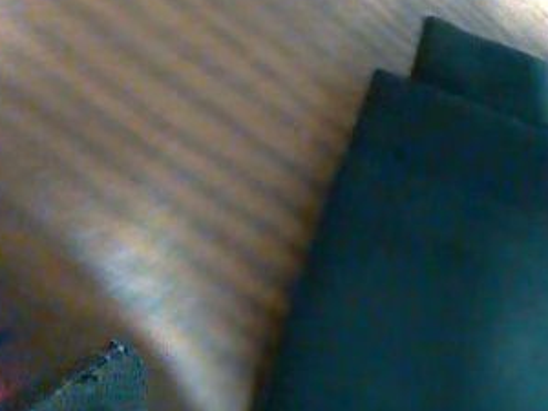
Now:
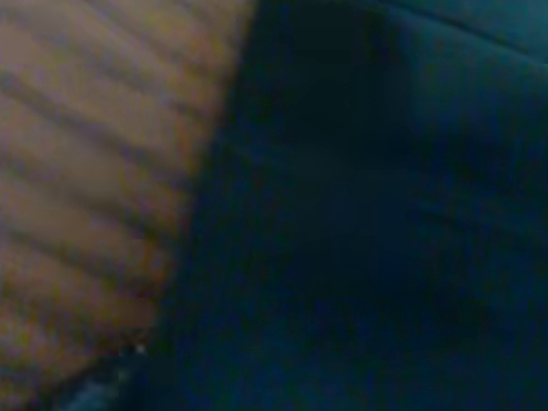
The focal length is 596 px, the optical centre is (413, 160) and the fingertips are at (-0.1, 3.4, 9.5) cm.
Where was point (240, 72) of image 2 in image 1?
[353, 123]
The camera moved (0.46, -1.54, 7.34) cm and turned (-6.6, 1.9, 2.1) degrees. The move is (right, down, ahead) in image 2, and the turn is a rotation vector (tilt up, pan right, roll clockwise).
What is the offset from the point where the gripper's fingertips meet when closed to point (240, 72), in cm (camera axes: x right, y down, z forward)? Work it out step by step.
Same point in image 1: (353, 123)
Lens distortion: small
Corrected for the turn = (353, 123) rotated by (6.6, -1.9, -2.1) degrees = (329, 56)
Shift in x = 329 − 240 = 89 px
Pixels from centre = 329 − 413 = -84 px
Depth = (focal length × move right − pixels from centre × move ahead) ÷ shift = (596 × 0.46 − (-84) × 7.34) ÷ 89 = (274.16 − (-616.56)) ÷ 89 = 890.72 ÷ 89 = 10.0 cm
Right of the camera = (x − centre x) × depth ÷ focal length = (240 − 413) × 10.0 ÷ 596 = -2.9 cm
Down from the camera = (y − centre y) × depth ÷ focal length = (72 − 160) × 10.0 ÷ 596 = -1.5 cm
Offset = (right, down, depth) − fingertips = (-2.9, -1.5, 10.0) − (-0.1, 3.4, 9.5) = (-2.8, -4.9, 0.5) cm
Between the fingers? no
